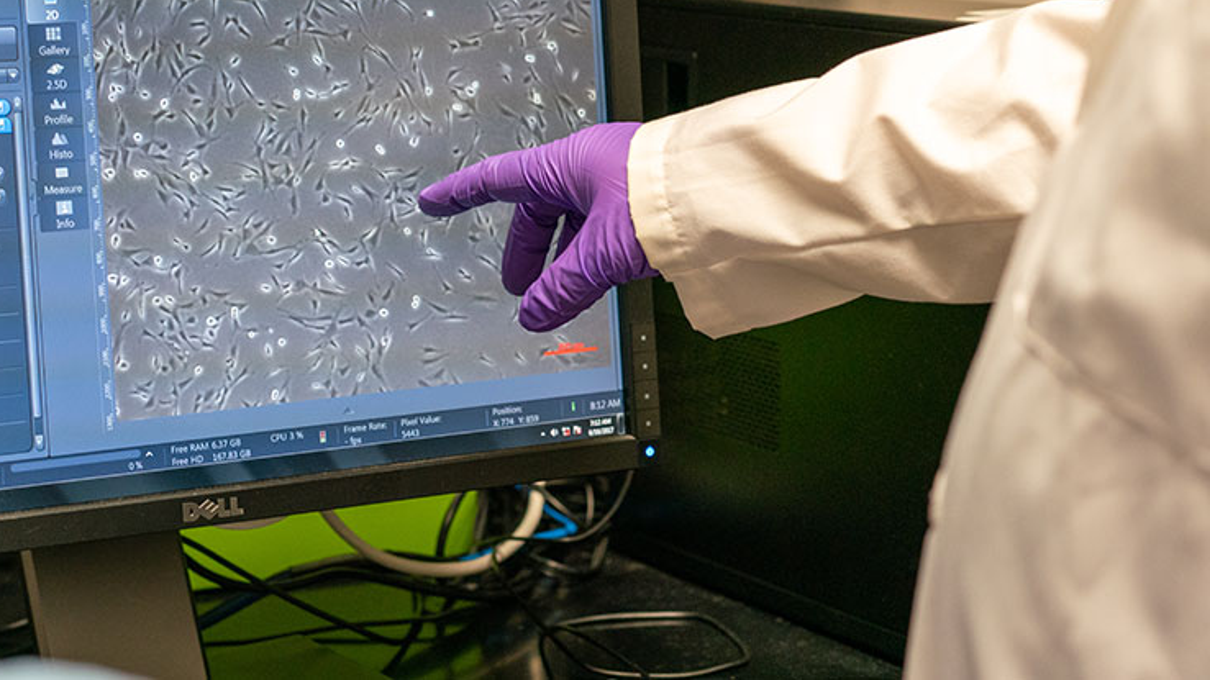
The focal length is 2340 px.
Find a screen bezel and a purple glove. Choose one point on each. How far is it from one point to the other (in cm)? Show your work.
Screen bezel: pixel (266, 489), depth ≈ 112.6 cm
Purple glove: pixel (545, 205), depth ≈ 115.9 cm
Gap in the image plane ≈ 19.3 cm
Depth gap = 115.9 - 112.6 = 3.3 cm
Straight-line distance = √(gap in the image plane² + depth gap²) = √(19.3² + 3.3²) = 19.6 cm
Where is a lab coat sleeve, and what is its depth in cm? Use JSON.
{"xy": [864, 174], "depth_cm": 109.2}
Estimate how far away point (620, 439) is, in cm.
118.6
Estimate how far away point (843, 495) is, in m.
1.246
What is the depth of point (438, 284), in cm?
116.5
